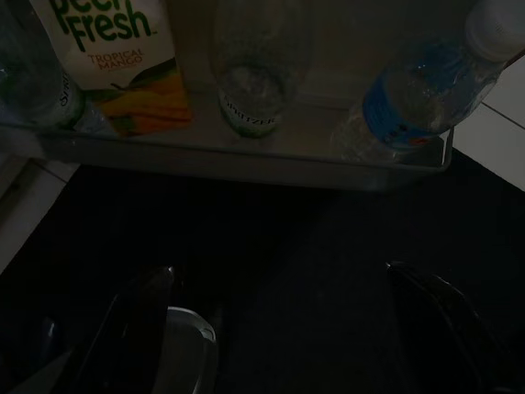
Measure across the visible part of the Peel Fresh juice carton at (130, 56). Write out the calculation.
Physical span ≈ 6.2 cm
Edges: (68, 72), (172, 47)
Span in pixels = √((172 - 68)² + (72 - 47)²) = 107 px
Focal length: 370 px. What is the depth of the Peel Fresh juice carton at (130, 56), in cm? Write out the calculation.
Depth = focal length · physical span / span in pixels = 370 · 6.2 / 107 = 21.4 cm
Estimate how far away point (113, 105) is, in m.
0.258
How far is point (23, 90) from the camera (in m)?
0.227
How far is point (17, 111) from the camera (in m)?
0.240
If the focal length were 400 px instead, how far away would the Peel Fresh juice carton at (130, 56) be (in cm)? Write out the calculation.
Depth = focal length · physical span / span in pixels = 400 · 6.2 / 107 = 23.2 cm
